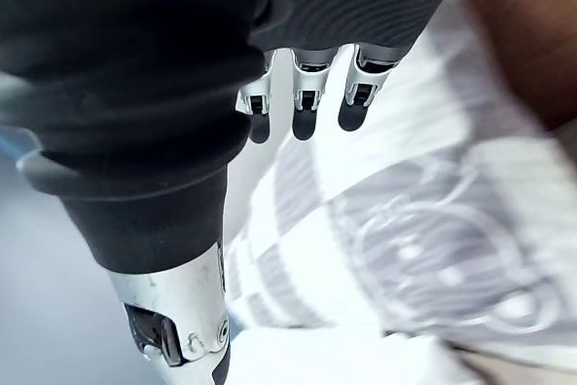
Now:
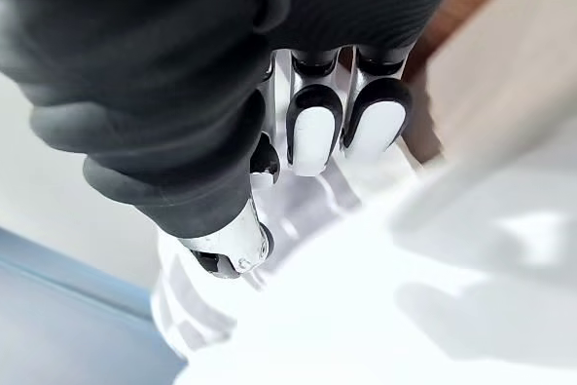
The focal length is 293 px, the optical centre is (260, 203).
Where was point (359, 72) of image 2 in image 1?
on the gripper
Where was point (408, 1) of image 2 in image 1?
on the gripper
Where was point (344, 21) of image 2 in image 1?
on the gripper
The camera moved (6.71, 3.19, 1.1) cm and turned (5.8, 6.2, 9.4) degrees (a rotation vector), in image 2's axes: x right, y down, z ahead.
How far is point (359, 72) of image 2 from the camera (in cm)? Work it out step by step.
Same point in image 1: it moves with the camera, so can't triangulate
Depth by eye ≈ 10.4 cm
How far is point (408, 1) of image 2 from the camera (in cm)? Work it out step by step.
Same point in image 1: it moves with the camera, so can't triangulate
Depth by eye ≈ 6.2 cm
